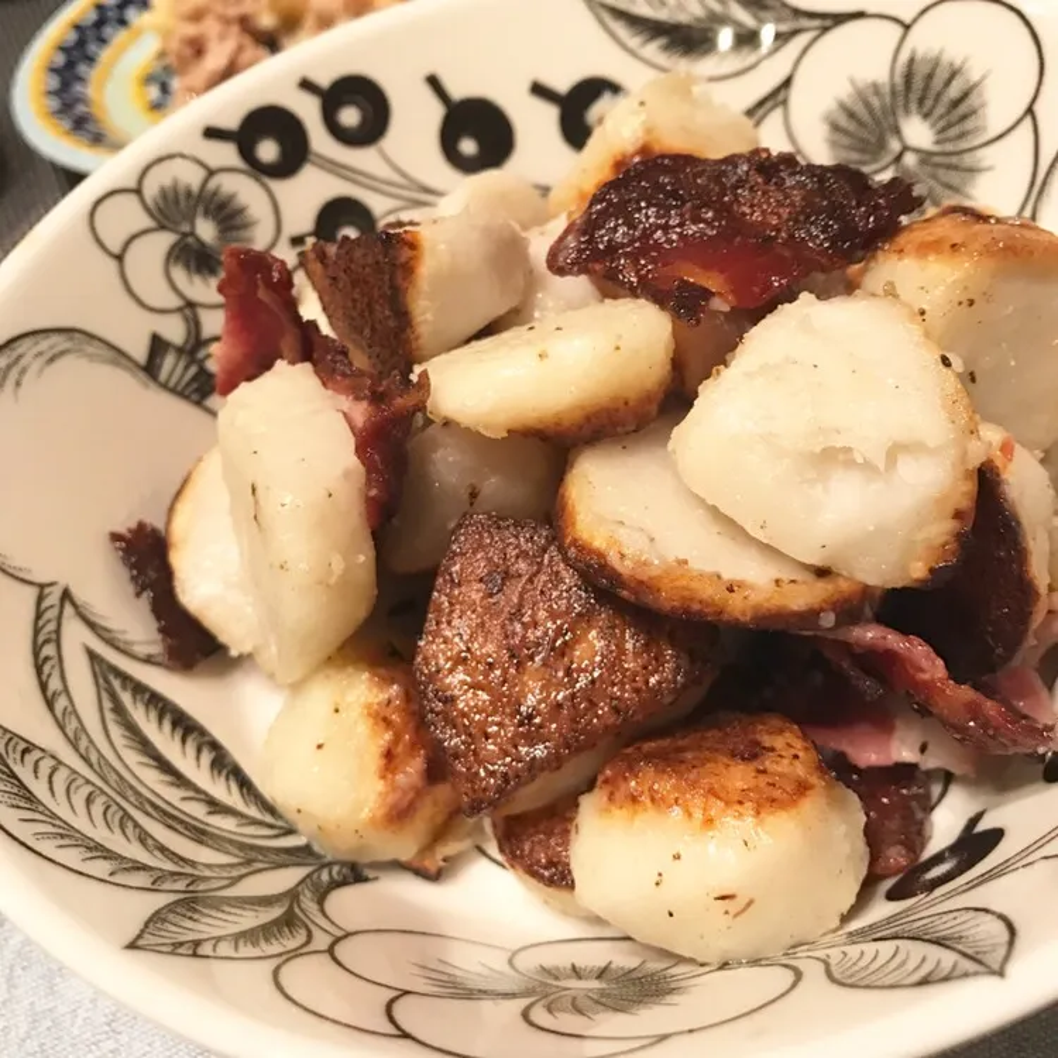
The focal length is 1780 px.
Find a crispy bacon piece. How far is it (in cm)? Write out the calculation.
Pixel: (728, 229)
Opposite edges: (550, 251), (920, 203)
Span in pixels = sqrt((920 - 550)^2 + (251 - 203)^2) = 373 px
True span: about 5.2 cm
Depth = focal length * true span / span in pixels = 1780 * 5.2 / 373 = 24.8 cm
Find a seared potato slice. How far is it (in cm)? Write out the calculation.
Pixel: (296, 517)
Opposite edges: (280, 364), (313, 669)
Span in pixels = sqrt((313 - 280)^2 + (669 - 364)^2) = 307 px
True span: about 4.2 cm
Depth = focal length * true span / span in pixels = 1780 * 4.2 / 307 = 24.4 cm
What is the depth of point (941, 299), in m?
0.234
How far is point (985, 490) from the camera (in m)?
0.225
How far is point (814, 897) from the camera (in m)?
0.222
